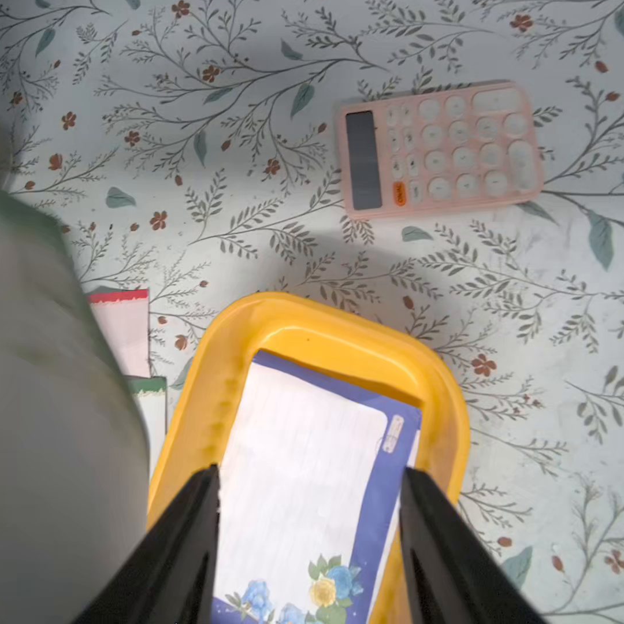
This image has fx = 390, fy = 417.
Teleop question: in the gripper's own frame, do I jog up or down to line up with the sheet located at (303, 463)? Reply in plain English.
For pointing at the sheet located at (303, 463), the required vertical shift in the gripper frame is down.
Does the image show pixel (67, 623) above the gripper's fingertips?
No.
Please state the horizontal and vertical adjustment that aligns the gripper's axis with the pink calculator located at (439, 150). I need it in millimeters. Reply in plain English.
The in-plane displacement from the gripper axis to the pink calculator located at (439, 150) amounts to 89 millimeters to the right and 34 millimeters up.
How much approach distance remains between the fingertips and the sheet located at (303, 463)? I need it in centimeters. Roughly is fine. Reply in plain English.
The axial distance from the jaws to the sheet located at (303, 463) is 12 centimeters.
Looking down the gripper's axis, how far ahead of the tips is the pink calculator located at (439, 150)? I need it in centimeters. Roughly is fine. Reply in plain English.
Along the gripper's pointing direction, the pink calculator located at (439, 150) lies ahead of the fingertips by 23 centimeters.
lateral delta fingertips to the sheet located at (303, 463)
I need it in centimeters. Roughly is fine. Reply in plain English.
Measured left/right from the fingertips, the sheet located at (303, 463) sits 1 centimeter to the left.
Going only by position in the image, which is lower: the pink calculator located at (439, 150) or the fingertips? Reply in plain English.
The fingertips are lower in the image.
